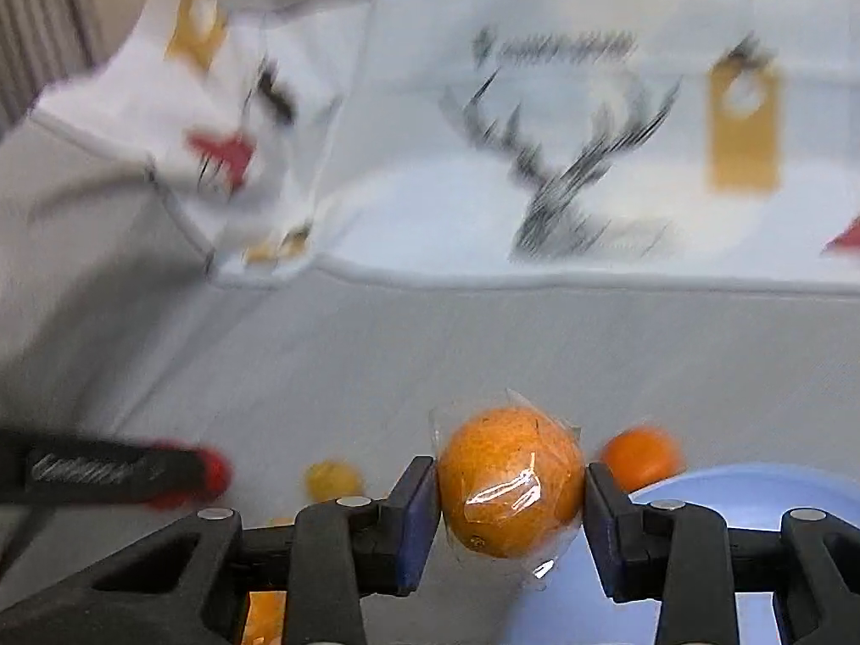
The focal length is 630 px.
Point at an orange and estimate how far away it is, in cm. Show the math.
Pixel: (510, 471)
Edges: (438, 482), (583, 482)
Apparent size = 583 − 438 = 145 px
True size ≈ 3.0 cm
Distance = focal length × true size ÷ apparent size = 630 × 3.0 ÷ 145 = 13.0 cm
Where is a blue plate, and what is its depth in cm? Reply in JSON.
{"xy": [567, 613], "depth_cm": 24.4}
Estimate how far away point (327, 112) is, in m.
0.534
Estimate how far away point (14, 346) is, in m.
0.275
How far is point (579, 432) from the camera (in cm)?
33.5
